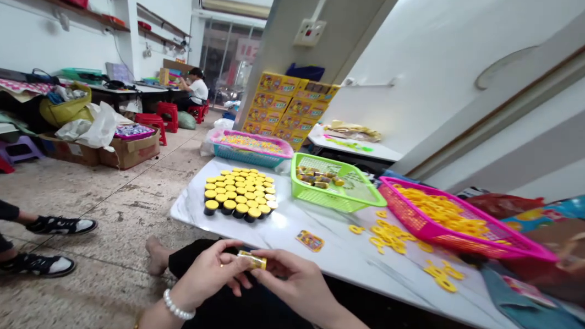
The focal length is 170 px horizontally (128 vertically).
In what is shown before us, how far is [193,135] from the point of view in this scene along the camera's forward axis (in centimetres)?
234.0

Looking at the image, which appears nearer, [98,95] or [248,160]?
[248,160]

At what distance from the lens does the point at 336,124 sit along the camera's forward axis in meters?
2.25

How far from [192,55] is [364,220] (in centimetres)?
492.3

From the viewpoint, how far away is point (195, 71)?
2575 mm

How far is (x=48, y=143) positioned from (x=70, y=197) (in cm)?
69.5

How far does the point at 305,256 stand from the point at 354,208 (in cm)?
32.4

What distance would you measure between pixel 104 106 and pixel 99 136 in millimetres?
283

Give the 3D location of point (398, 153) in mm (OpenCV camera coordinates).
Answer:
(865, -126, 2063)

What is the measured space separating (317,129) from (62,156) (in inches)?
88.50

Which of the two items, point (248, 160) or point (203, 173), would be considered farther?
point (248, 160)

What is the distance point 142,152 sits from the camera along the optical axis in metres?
1.21

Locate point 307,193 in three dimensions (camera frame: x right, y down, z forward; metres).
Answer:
(0.041, 0.125, 0.622)

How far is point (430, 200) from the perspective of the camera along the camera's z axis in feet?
2.98

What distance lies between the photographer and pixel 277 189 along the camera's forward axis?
0.63 meters

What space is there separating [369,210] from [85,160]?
2.00m

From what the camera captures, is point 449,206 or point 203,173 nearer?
point 203,173

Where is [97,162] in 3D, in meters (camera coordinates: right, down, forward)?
(-1.651, -0.036, 1.002)

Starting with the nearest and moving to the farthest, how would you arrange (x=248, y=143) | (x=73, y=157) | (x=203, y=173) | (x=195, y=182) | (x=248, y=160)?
(x=195, y=182) < (x=203, y=173) < (x=248, y=160) < (x=248, y=143) < (x=73, y=157)

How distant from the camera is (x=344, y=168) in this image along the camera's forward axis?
0.89m

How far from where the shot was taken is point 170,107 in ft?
6.44

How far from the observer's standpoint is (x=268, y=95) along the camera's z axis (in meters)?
0.80

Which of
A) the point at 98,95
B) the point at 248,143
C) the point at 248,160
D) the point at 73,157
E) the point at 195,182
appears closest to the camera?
the point at 195,182
